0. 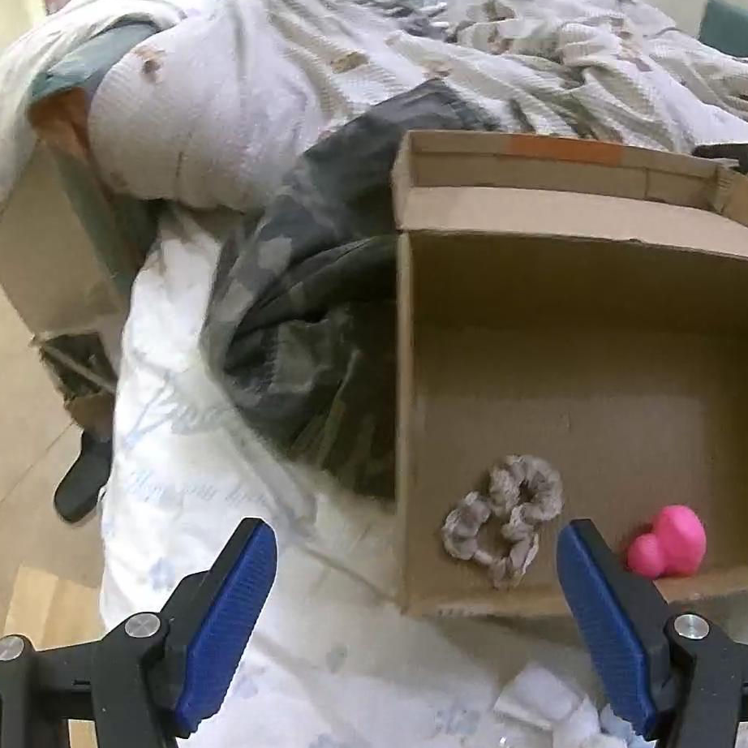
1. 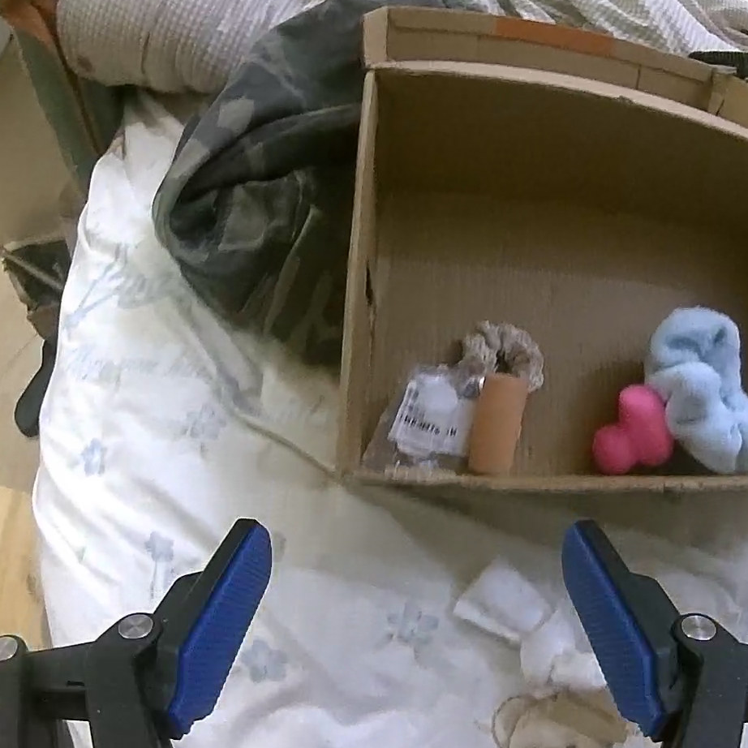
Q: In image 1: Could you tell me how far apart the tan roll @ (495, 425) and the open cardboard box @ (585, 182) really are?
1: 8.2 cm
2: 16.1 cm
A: 2
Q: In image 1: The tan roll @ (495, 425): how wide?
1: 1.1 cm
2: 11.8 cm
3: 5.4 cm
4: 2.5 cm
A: 4
